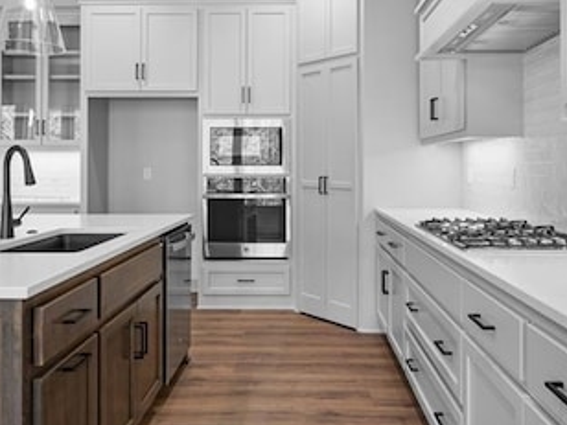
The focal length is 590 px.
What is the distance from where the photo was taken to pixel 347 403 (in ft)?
9.91

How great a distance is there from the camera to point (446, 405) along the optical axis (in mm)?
2255

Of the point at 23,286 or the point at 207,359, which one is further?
the point at 207,359

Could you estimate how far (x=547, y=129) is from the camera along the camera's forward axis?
106 inches

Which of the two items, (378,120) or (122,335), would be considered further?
(378,120)

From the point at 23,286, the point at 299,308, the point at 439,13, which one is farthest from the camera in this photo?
the point at 299,308

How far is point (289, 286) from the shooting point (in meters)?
4.94

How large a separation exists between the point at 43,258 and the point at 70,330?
0.86ft

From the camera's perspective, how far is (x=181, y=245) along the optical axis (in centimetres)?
337

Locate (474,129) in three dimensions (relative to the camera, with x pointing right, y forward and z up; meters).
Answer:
(0.98, 3.00, 0.43)

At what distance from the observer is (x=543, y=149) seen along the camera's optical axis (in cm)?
275

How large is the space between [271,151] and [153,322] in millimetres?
2392

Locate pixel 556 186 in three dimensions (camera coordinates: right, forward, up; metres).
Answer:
(1.22, 2.62, 0.12)

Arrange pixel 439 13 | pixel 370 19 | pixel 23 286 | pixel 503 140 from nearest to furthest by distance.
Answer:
pixel 23 286 → pixel 439 13 → pixel 503 140 → pixel 370 19

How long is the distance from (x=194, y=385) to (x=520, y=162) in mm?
2097

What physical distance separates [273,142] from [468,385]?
10.7ft

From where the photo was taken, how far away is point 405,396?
3115 millimetres

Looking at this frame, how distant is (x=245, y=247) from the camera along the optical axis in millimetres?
4945

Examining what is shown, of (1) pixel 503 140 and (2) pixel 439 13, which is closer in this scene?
(2) pixel 439 13

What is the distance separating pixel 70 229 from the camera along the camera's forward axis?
288cm

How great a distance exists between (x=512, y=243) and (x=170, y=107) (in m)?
4.11

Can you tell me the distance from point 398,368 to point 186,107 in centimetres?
322

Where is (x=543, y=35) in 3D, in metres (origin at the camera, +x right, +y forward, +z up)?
(1.14, 2.50, 0.77)
